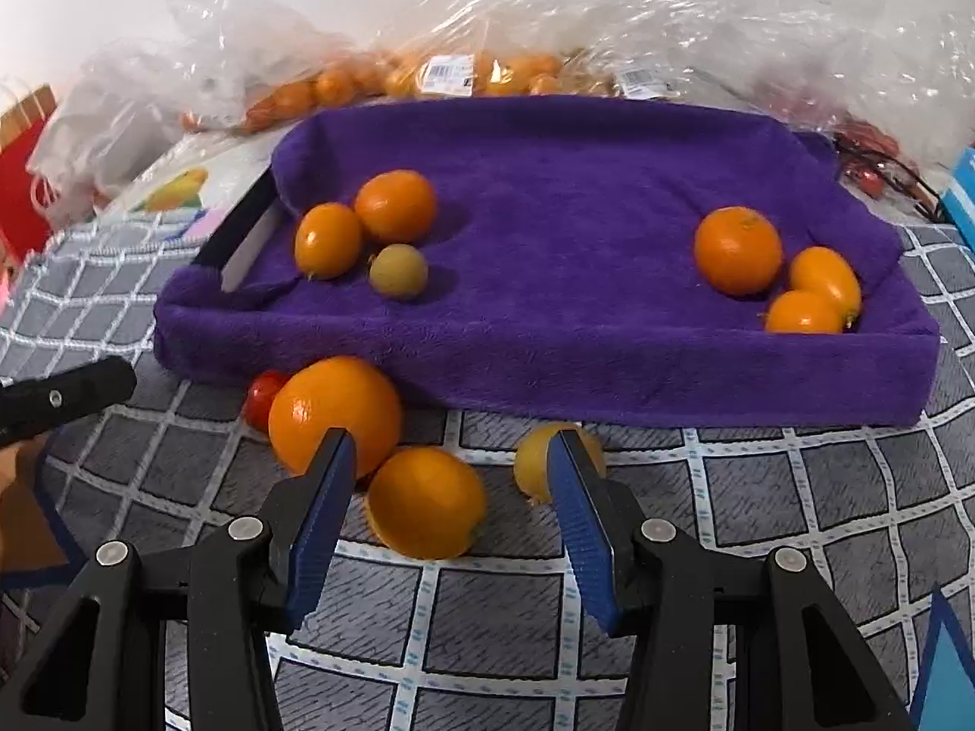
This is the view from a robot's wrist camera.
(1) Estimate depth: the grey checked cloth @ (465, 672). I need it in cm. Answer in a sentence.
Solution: Along the camera's viewing axis, the grey checked cloth @ (465, 672) is 10.1 cm out.
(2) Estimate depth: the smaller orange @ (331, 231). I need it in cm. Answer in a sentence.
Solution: Along the camera's viewing axis, the smaller orange @ (331, 231) is 20.5 cm out.
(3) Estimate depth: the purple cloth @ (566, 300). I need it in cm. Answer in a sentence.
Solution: Along the camera's viewing axis, the purple cloth @ (566, 300) is 19.3 cm out.
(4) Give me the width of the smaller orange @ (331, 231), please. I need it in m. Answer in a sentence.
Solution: The real width of the smaller orange @ (331, 231) is roughly 0.032 m.
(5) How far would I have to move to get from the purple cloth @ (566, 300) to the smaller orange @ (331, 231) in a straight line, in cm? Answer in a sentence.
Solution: The 3D distance between the purple cloth @ (566, 300) and the smaller orange @ (331, 231) comes to 10.9 cm.
